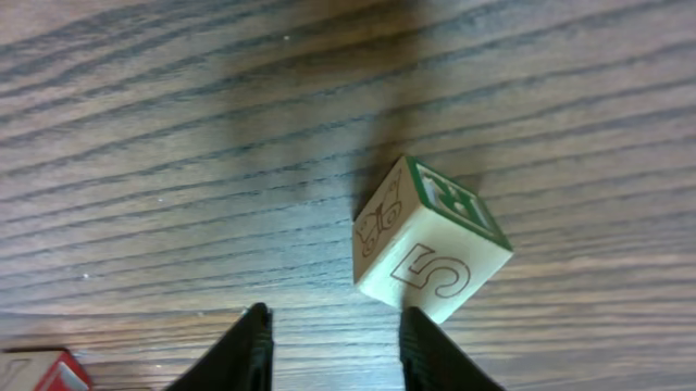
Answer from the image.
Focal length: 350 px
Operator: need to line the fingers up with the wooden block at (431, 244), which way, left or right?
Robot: right
